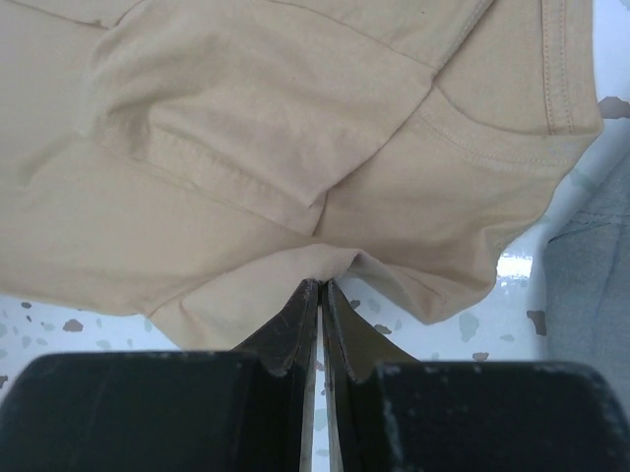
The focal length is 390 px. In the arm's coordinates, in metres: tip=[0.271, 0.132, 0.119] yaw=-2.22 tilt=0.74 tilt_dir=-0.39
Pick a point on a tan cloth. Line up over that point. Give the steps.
Tan cloth: pixel (261, 145)
Spot straight below the gripper: (344, 258)
Gap right in the picture ≈ -0.061 m
Gap up in the picture ≈ 0.062 m
Picture right, in the arm's axes = (cos(yaw), sin(yaw)) = (cos(-2.22), sin(-2.22)) = (-0.605, -0.797)
Picture up, in the arm's axes = (-sin(yaw), cos(yaw)) = (0.797, -0.605)
Move = gap right · picture right + gap up · picture up = -0.061 · (-0.605, -0.797) + 0.062 · (0.797, -0.605) = (0.086, 0.011) m
Target = tip + move = (0.271, 0.132) + (0.086, 0.011) = (0.357, 0.143) m
Distance to move = √(0.086² + 0.011²) = 0.087 m
Lined up before the move (within 0.02 m)? 0.087 ≥ 0.02, so no
